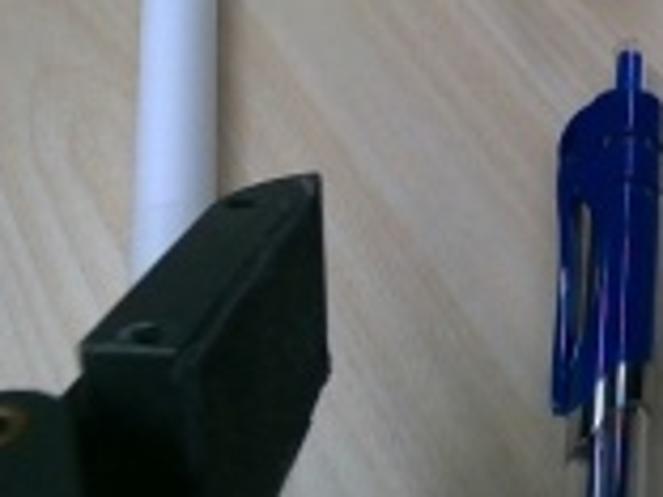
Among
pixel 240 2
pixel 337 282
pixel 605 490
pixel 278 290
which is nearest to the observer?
pixel 278 290

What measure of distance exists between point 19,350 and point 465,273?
7.1cm

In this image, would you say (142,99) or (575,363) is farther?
(142,99)

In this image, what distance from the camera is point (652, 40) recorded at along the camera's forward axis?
5.89 inches

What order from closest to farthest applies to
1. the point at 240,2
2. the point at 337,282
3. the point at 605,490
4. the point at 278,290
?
the point at 278,290
the point at 605,490
the point at 337,282
the point at 240,2

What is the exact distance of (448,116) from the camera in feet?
0.506

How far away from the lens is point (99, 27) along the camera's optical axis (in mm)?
180

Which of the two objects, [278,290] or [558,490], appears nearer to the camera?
[278,290]

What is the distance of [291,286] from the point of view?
0.292 feet

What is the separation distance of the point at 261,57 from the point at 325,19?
1.3cm

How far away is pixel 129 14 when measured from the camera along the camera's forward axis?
0.179m

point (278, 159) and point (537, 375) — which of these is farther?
point (278, 159)

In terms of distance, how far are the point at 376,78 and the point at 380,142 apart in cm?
1.3

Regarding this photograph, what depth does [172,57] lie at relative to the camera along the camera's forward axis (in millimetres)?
161

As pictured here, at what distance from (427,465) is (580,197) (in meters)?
0.045

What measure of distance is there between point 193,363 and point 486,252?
0.082 m

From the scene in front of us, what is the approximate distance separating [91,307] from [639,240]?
0.286 feet

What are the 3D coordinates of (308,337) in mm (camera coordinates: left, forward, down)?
(2, 95, 9)

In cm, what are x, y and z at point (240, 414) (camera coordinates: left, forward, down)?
(0.7, 7.8, 1.3)

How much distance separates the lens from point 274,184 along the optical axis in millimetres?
97

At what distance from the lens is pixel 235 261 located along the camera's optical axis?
3.25 inches

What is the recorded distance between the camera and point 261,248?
0.085 m

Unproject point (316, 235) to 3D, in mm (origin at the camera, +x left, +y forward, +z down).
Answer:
(1, 96, -1)
